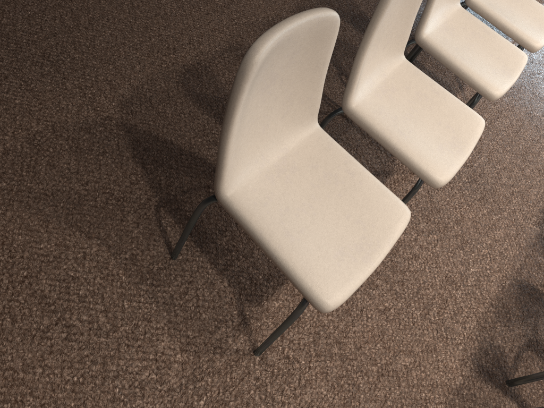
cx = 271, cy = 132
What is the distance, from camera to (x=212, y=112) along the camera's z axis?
2002 millimetres

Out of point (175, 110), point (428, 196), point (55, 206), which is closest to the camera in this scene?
point (55, 206)

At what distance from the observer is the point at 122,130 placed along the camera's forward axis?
1812 mm

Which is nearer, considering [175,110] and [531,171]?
[175,110]

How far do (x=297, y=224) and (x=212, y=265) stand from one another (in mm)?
484

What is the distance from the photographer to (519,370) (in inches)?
67.8

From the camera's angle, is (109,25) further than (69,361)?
Yes

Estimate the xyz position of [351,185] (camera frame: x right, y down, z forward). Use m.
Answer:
(0.24, 0.16, 1.39)

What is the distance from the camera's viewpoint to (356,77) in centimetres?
152

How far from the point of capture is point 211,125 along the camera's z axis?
1958mm

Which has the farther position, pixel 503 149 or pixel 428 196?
pixel 503 149

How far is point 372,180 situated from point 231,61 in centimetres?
106

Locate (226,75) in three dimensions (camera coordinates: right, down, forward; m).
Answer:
(-0.21, -0.26, 2.15)

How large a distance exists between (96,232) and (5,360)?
43 cm

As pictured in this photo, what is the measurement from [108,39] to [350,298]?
1.48 m

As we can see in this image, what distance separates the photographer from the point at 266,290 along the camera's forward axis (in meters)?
1.61

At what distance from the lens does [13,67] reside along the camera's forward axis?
183cm

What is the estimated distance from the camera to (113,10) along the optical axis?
218cm

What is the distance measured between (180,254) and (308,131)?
0.62 m

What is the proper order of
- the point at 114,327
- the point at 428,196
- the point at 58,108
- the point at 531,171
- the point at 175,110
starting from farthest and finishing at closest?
the point at 531,171 → the point at 428,196 → the point at 175,110 → the point at 58,108 → the point at 114,327

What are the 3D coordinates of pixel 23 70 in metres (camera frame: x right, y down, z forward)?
(-0.98, -0.24, 1.84)

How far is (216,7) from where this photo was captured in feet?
7.94

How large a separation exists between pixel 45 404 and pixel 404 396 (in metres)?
1.09
